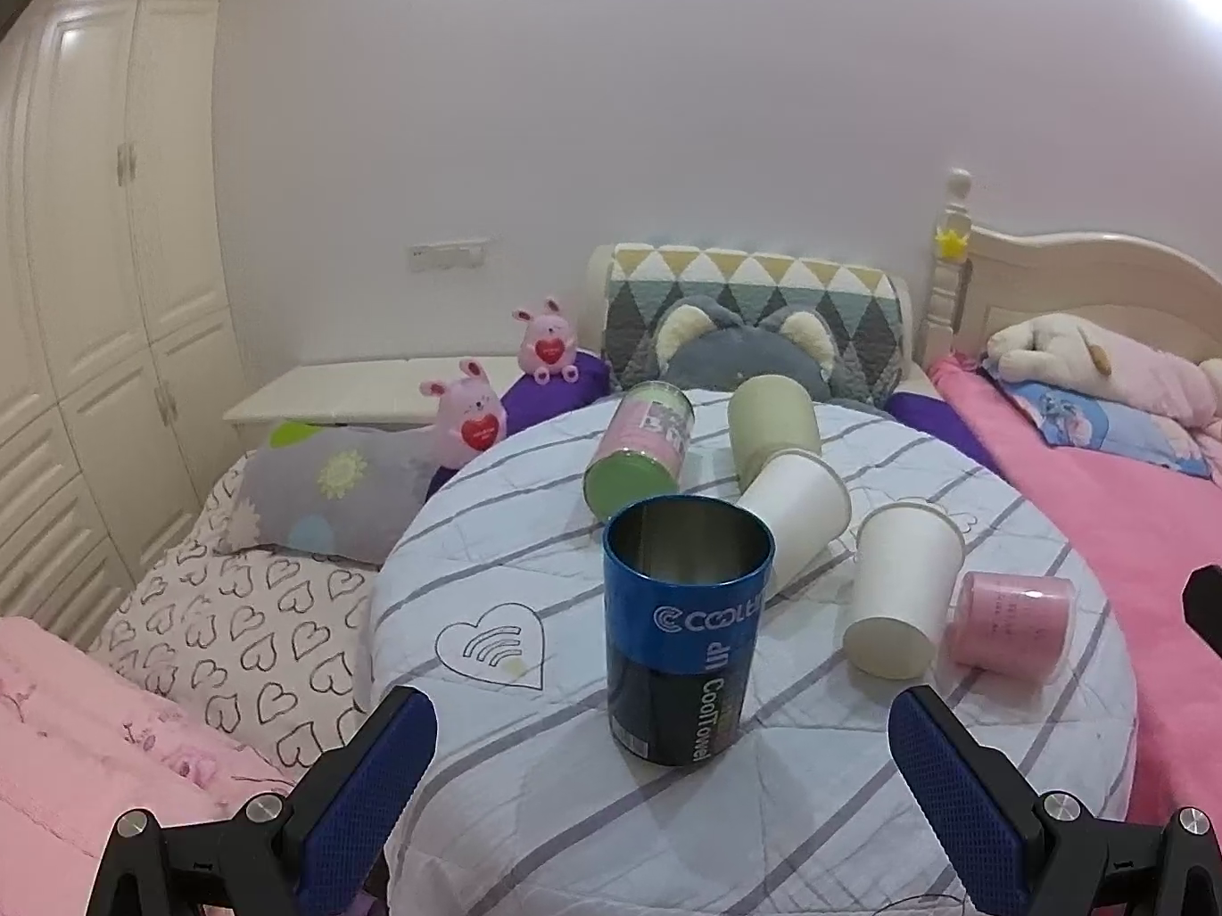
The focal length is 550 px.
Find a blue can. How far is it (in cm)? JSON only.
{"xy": [688, 563], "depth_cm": 24.5}
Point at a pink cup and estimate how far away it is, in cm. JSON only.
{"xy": [1010, 623], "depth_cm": 25.8}
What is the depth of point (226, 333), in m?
1.410
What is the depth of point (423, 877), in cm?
21.2
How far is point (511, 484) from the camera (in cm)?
44.0
